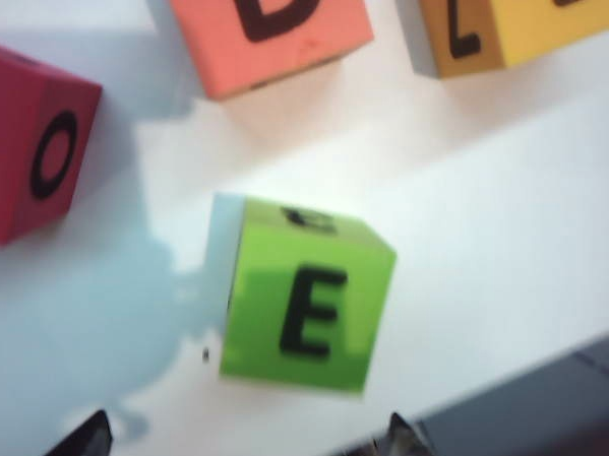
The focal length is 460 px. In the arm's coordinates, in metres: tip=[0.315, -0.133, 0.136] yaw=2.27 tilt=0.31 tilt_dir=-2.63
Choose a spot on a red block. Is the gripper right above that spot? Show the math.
Red block: pixel (26, 112)
Where the gripper would land: (253, 331)
Gap right in the picture ≈ -0.062 m
Gap up in the picture ≈ 0.064 m
Picture right, in the arm's axes = (cos(yaw), sin(yaw)) = (cos(2.27), sin(2.27)) = (-0.644, 0.765)
Picture up, in the arm's axes = (-sin(yaw), cos(yaw)) = (-0.765, -0.644)
Move = gap right · picture right + gap up · picture up = -0.062 · (-0.644, 0.765) + 0.064 · (-0.765, -0.644) = (-0.009, -0.089) m
Target = tip + move = (0.315, -0.133) + (-0.009, -0.089) = (0.306, -0.222) m
Distance to move = √((-0.009)² + (-0.089)²) = 0.089 m
Lined up (within 0.02 m)? 0.089 ≥ 0.02, so no
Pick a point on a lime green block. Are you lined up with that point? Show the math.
Lime green block: pixel (314, 271)
Where the gripper would land: (253, 331)
Gap right in the picture ≈ 0.018 m
Gap up in the picture ≈ 0.020 m
Picture right, in the arm's axes = (cos(yaw), sin(yaw)) = (cos(2.27), sin(2.27)) = (-0.644, 0.765)
Picture up, in the arm's axes = (-sin(yaw), cos(yaw)) = (-0.765, -0.644)
Move = gap right · picture right + gap up · picture up = 0.018 · (-0.644, 0.765) + 0.020 · (-0.765, -0.644) = (-0.027, 0.001) m
Target = tip + move = (0.315, -0.133) + (-0.027, 0.001) = (0.288, -0.132) m
Distance to move = √((-0.027)² + 0.001²) = 0.027 m
Lined up (within 0.02 m)? 0.027 ≥ 0.02, so no
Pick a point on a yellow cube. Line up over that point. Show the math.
Yellow cube: pixel (477, 35)
Where the gripper would land: (253, 331)
Gap right in the picture ≈ 0.066 m
Gap up in the picture ≈ 0.093 m
Picture right, in the arm's axes = (cos(yaw), sin(yaw)) = (cos(2.27), sin(2.27)) = (-0.644, 0.765)
Picture up, in the arm's axes = (-sin(yaw), cos(yaw)) = (-0.765, -0.644)
Move = gap right · picture right + gap up · picture up = 0.066 · (-0.644, 0.765) + 0.093 · (-0.765, -0.644) = (-0.114, -0.009) m
Target = tip + move = (0.315, -0.133) + (-0.114, -0.009) = (0.201, -0.142) m
Distance to move = √((-0.114)² + (-0.009)²) = 0.114 m
Lined up before moving (within 0.02 m)? 0.114 ≥ 0.02, so no
